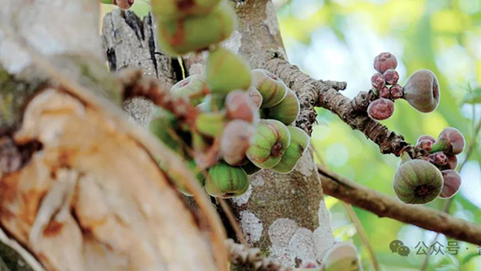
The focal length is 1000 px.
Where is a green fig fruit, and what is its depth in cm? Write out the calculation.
Location: (196, 30)
Endpoints: (157, 42), (236, 18)
Apparent span = sqrt((236 - 157)^2 + (42 - 18)^2) = 83 px
Real span ≈ 4.2 cm
Distance = focal length * real span / apparent span = 1000 * 4.2 / 83 = 50.6 cm
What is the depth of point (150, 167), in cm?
48.4
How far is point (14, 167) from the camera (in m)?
0.474
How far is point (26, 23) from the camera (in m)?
0.503
